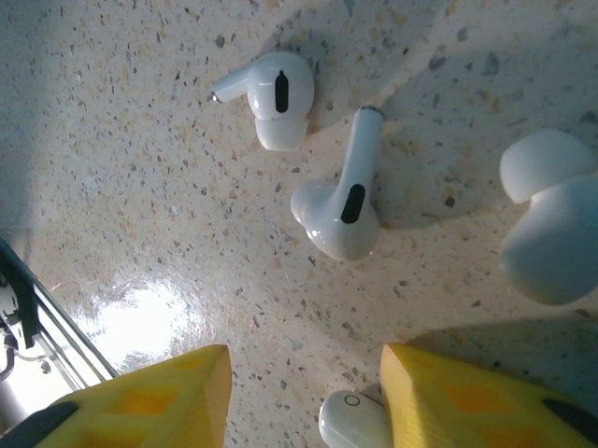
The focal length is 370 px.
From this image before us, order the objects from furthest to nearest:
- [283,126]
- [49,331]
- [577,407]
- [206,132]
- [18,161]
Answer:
[49,331] > [18,161] > [206,132] > [283,126] > [577,407]

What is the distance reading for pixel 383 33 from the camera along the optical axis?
0.243ft

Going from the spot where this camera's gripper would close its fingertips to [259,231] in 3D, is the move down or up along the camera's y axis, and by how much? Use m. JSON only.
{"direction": "up", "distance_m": 0.034}

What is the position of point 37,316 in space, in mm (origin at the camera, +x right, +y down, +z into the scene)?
(-223, 76, 307)

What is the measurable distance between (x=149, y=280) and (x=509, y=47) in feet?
0.51

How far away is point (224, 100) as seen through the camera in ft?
0.32

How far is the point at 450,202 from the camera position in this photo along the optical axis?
0.07 metres

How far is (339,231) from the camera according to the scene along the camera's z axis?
0.07 metres

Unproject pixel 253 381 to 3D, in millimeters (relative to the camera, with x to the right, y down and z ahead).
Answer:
(-17, 55, 132)

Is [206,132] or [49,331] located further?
[49,331]

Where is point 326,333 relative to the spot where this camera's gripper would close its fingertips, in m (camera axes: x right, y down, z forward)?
(0.006, -0.005, 0.011)

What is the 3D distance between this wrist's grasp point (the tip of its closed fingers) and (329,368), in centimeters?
1.6

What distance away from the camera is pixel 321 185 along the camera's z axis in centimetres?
8.4

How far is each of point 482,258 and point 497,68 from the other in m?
0.04

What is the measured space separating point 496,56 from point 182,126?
0.10 metres

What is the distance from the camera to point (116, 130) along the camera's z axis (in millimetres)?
151

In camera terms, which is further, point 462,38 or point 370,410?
point 370,410

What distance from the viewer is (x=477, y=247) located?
2.86 inches

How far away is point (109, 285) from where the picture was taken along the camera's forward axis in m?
0.19

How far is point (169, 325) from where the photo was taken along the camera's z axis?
0.530ft

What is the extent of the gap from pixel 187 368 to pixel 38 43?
7.41 inches

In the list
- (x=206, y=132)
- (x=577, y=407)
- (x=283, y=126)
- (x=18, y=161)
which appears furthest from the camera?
(x=18, y=161)

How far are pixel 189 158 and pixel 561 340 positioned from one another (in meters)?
0.11

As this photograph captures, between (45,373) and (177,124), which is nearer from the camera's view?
(177,124)

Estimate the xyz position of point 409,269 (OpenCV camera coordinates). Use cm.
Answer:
(2.5, 0.9, 8.3)

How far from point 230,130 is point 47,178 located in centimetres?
16.8

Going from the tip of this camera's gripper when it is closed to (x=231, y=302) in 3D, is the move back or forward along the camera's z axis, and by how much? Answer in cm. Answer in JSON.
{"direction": "forward", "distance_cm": 3.6}
